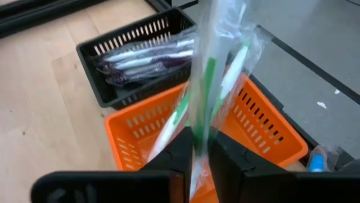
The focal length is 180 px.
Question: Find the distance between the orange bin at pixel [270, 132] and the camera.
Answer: 7.2 inches.

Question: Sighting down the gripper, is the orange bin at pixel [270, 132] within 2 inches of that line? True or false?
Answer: False.

